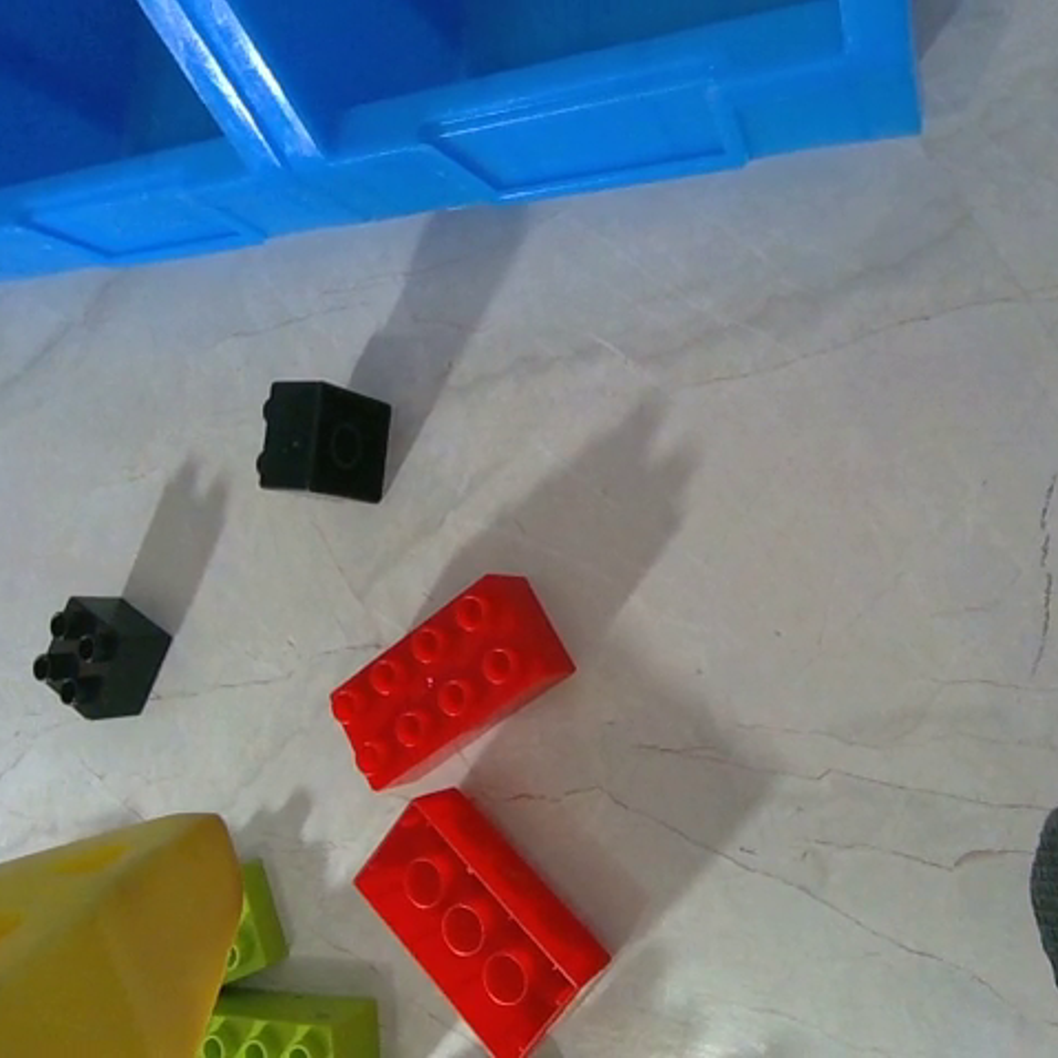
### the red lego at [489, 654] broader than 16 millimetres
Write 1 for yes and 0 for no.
1

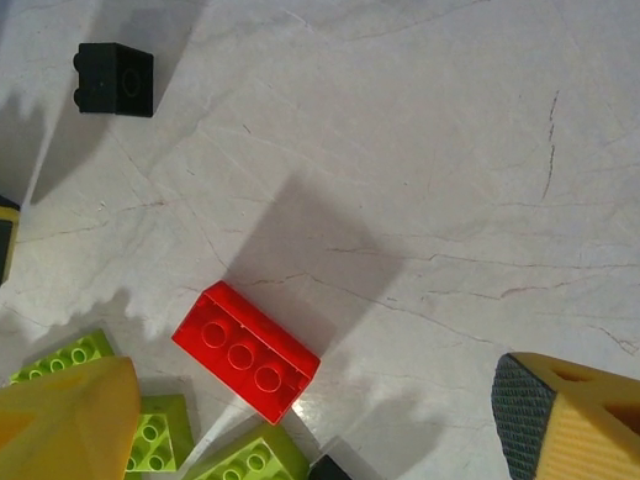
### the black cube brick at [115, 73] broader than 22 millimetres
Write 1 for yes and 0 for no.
1

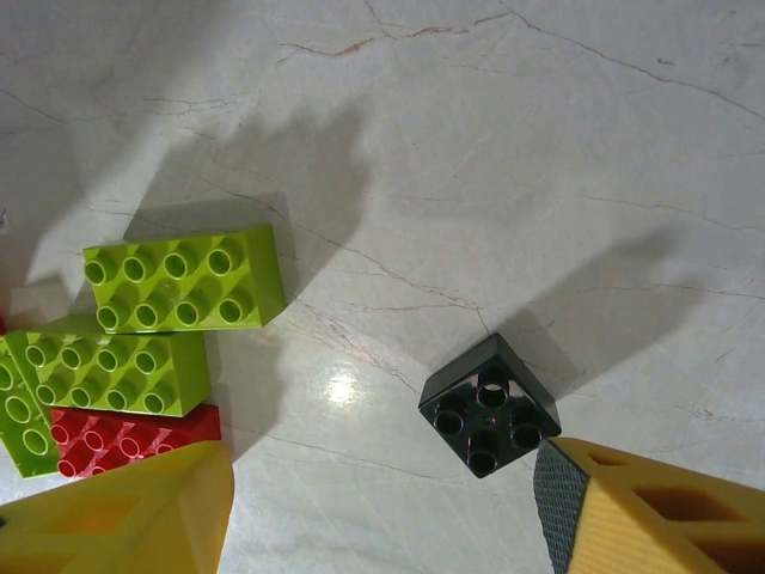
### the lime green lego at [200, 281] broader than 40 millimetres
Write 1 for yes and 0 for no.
0

